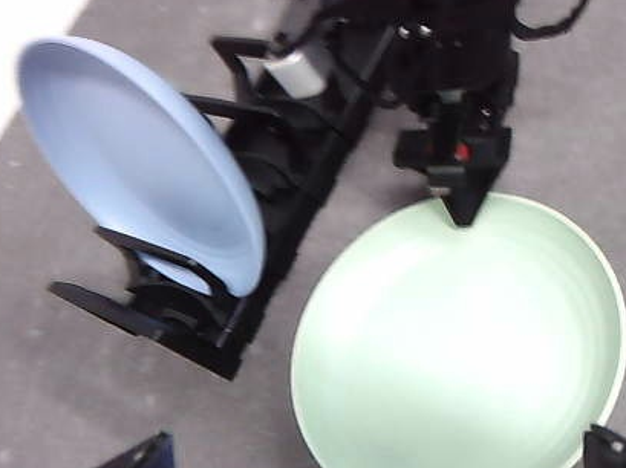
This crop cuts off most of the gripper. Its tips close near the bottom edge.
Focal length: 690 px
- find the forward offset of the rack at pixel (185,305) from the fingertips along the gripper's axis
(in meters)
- 0.355 meters
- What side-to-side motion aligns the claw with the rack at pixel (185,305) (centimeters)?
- 14.0 centimeters left
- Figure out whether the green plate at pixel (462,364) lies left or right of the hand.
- right
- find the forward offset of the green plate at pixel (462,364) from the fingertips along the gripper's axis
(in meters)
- 0.263 meters
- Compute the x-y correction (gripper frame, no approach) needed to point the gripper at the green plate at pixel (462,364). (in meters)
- 0.049 meters right, 0.104 meters down
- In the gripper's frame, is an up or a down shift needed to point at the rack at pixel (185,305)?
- down
